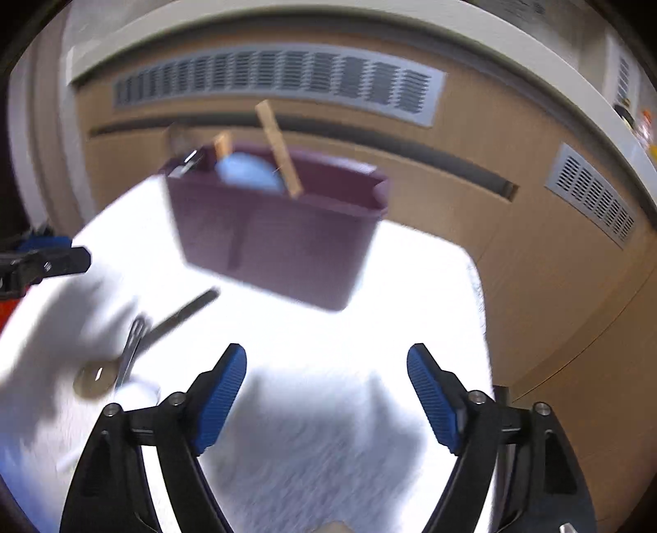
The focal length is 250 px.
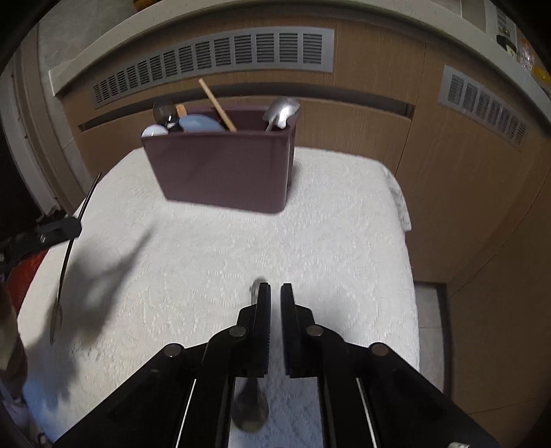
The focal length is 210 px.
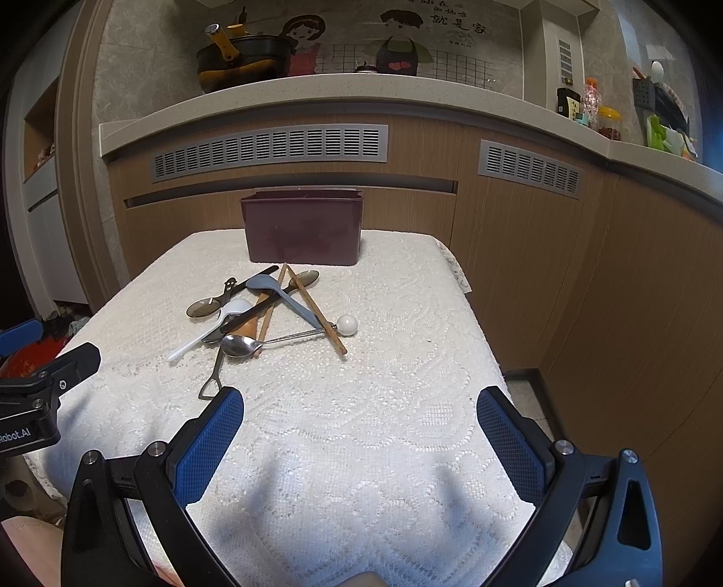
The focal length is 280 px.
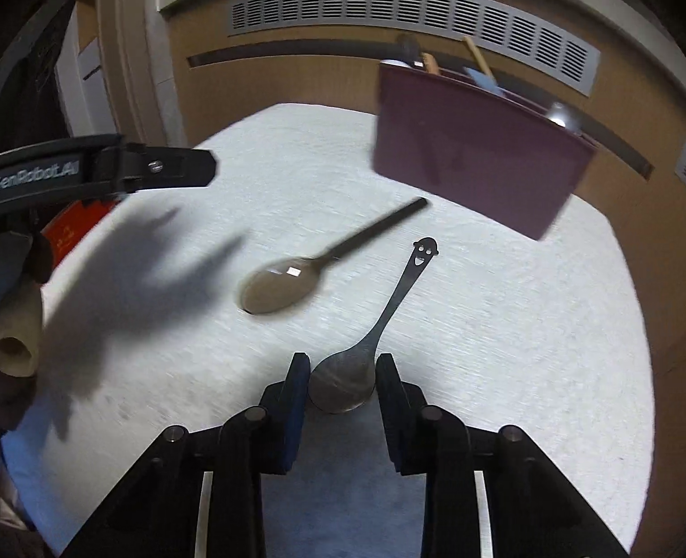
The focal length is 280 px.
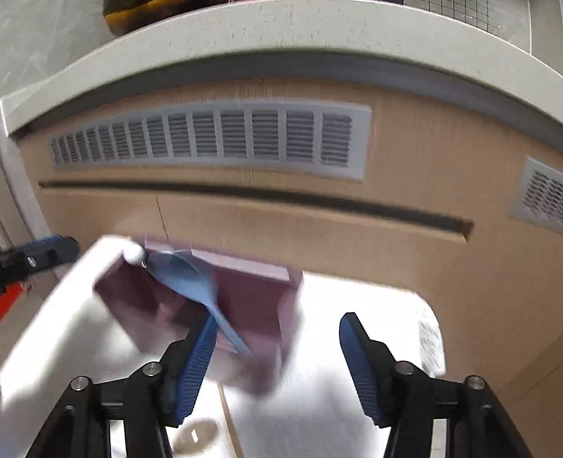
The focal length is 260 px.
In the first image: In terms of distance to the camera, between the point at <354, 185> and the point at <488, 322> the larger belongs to the point at <488, 322>.
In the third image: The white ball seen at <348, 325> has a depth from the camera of 27.8 centimeters.
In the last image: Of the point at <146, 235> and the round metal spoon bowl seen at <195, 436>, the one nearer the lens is the round metal spoon bowl seen at <195, 436>.
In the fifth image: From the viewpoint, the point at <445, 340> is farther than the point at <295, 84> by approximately 14.5 centimeters.
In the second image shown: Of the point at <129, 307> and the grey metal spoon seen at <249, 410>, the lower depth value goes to the grey metal spoon seen at <249, 410>.
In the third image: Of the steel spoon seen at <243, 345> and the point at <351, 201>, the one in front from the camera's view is the steel spoon seen at <243, 345>.
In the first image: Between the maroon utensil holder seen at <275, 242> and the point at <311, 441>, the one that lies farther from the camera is the maroon utensil holder seen at <275, 242>.
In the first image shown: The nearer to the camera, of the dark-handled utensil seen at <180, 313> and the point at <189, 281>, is the dark-handled utensil seen at <180, 313>.
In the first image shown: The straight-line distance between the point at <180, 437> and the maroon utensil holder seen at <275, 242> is 14.9 centimeters.
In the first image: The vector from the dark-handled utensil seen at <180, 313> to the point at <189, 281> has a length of 4.1 centimeters.
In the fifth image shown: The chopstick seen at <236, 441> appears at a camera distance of 18.1 centimeters.
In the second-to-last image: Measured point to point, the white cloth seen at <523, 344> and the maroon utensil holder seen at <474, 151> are 14.5 centimeters apart.
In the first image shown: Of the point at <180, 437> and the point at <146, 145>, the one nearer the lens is the point at <180, 437>.
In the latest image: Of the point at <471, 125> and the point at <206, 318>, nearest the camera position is the point at <206, 318>.
